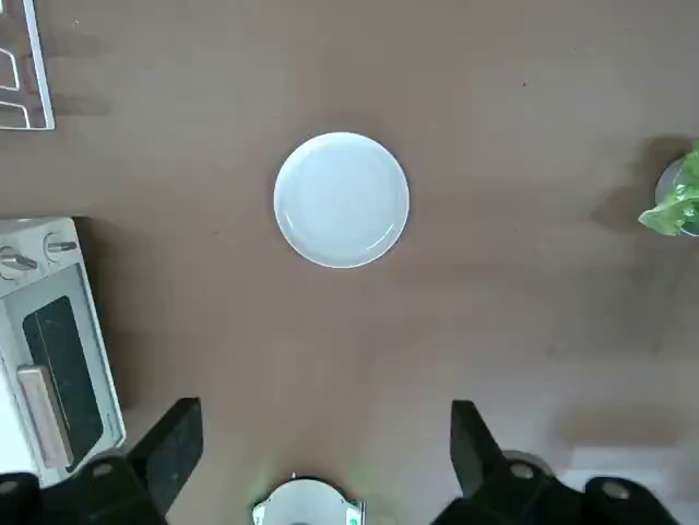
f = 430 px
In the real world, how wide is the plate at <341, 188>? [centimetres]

18.3 centimetres, roughly.

